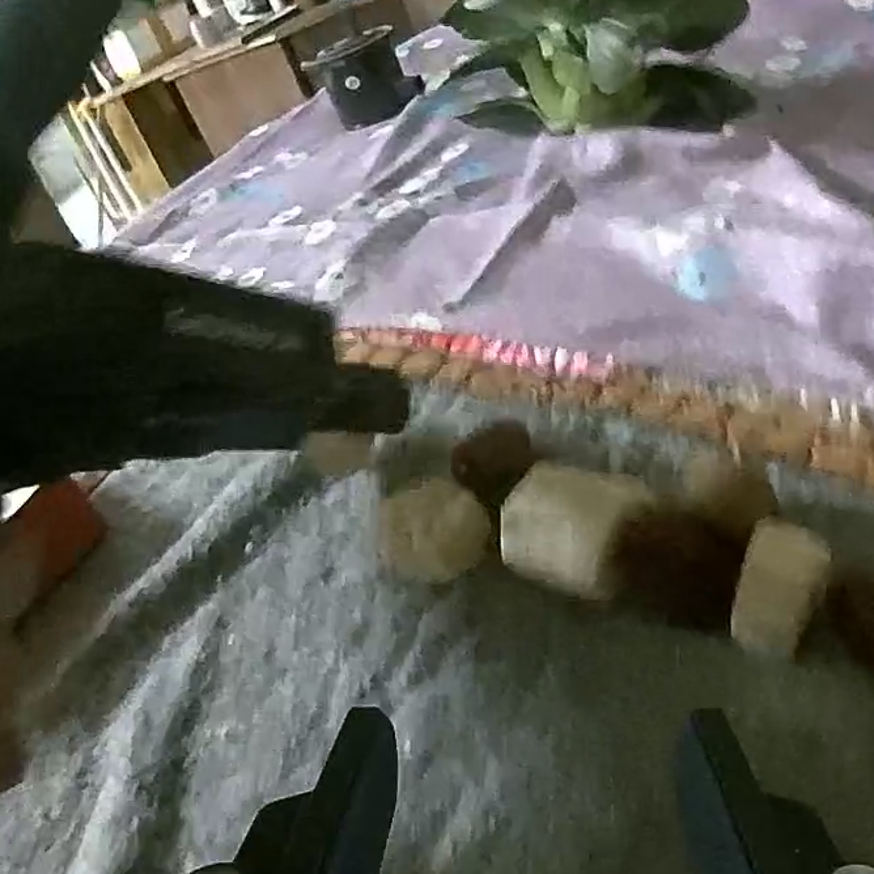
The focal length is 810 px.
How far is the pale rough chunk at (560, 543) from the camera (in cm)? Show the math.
Real size ≈ 2.7 cm
Endpoints: (542, 583), (595, 472)
Size in the image = sqrt((595 - 542)^2 + (583 - 472)^2) = 123 px
Distance = focal length * real size / size in the image = 810 * 2.7 / 123 = 17.8 cm
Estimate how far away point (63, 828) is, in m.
0.182
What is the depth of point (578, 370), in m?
0.235
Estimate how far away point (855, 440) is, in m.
0.188
